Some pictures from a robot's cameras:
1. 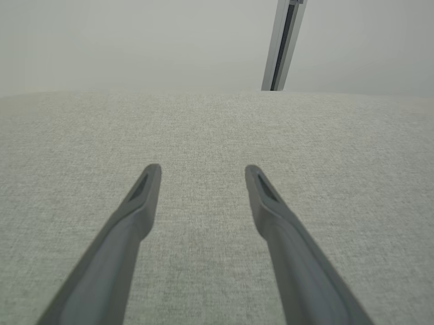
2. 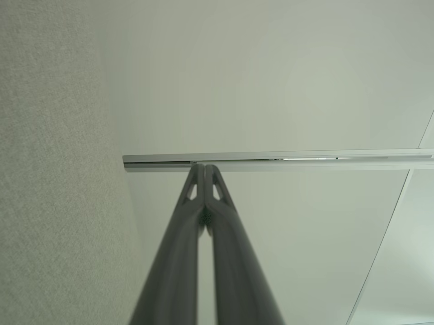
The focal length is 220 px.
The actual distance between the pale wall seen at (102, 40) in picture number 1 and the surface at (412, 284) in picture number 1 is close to 699 millimeters.
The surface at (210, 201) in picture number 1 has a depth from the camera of 174 millimeters.
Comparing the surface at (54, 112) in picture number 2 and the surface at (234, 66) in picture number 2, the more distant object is the surface at (234, 66) in picture number 2.
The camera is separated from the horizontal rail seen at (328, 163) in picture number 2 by 713 millimeters.
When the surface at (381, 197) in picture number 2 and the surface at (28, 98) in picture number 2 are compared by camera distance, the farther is the surface at (381, 197) in picture number 2.
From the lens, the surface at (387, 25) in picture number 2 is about 548 millimeters away.
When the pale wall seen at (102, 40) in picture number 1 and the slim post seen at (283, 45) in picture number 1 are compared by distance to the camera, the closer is the pale wall.
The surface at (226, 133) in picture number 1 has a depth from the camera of 247 millimeters.
